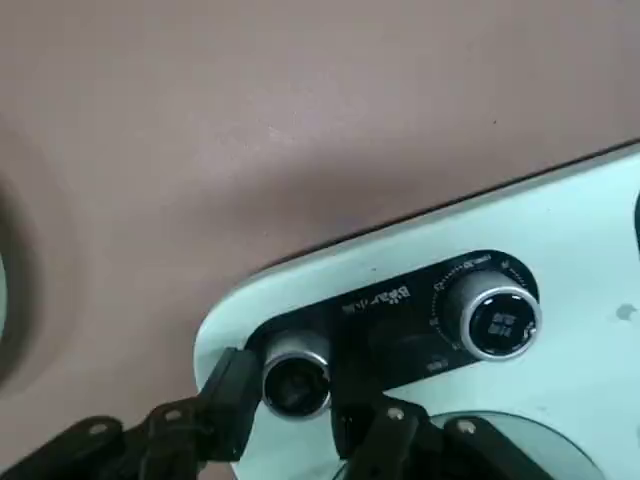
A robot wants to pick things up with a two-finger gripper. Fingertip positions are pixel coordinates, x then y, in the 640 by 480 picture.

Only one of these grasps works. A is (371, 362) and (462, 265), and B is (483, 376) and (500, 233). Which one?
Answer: B

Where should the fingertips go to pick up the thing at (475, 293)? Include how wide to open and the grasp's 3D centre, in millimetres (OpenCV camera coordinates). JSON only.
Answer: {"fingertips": [[434, 356], [530, 261]], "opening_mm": 57, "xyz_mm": [67, 28, 164]}

